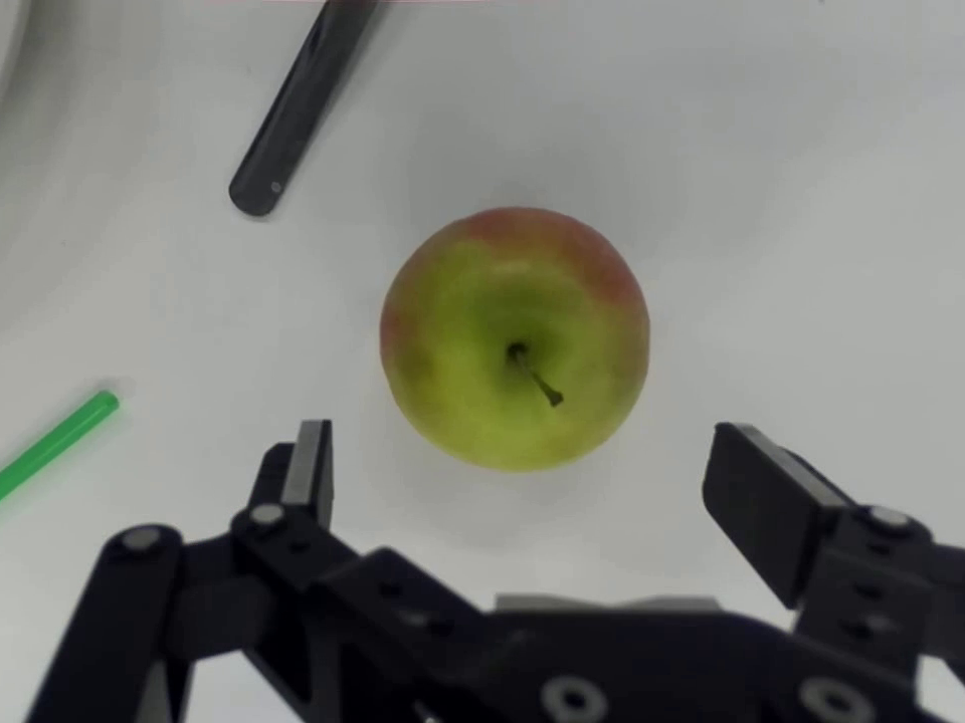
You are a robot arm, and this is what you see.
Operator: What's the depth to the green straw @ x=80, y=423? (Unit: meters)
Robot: I'd estimate 0.234 m.
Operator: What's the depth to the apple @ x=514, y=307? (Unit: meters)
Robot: I'd estimate 0.156 m.
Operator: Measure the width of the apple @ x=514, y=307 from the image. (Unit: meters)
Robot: I'd estimate 0.064 m.
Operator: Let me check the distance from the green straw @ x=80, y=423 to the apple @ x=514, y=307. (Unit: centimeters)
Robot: Straight line: 15.7 cm.
